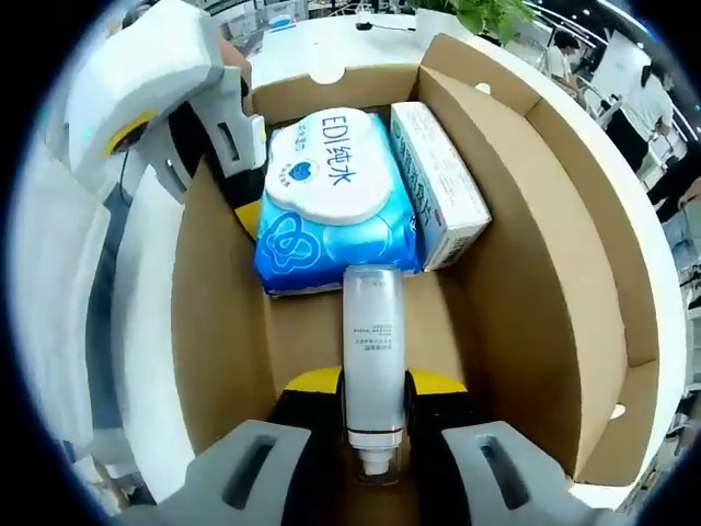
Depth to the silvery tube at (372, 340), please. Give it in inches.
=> Its depth is about 4.0 in.
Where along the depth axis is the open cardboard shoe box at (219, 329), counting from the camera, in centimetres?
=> I'd say 9.9 cm.
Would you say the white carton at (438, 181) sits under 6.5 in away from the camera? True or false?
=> True.
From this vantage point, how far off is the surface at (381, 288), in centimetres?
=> I'd say 10.6 cm.
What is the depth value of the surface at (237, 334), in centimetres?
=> Maybe 11.4 cm.
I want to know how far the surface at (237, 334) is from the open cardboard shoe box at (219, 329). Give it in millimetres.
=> approx 17 mm
